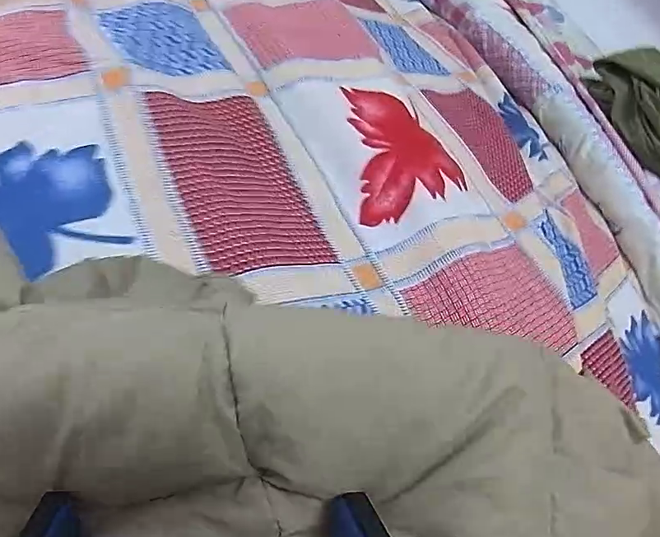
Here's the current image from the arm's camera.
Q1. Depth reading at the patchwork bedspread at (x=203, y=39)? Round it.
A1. 0.39 metres

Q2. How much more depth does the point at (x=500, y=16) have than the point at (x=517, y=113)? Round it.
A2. 0.11 metres

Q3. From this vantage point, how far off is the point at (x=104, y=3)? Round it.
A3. 0.36 metres

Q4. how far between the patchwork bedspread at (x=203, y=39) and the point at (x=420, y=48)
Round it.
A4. 0.29 metres

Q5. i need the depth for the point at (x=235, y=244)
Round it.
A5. 0.28 metres

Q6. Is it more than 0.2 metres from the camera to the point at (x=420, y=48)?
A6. yes

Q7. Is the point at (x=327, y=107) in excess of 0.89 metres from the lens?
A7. no

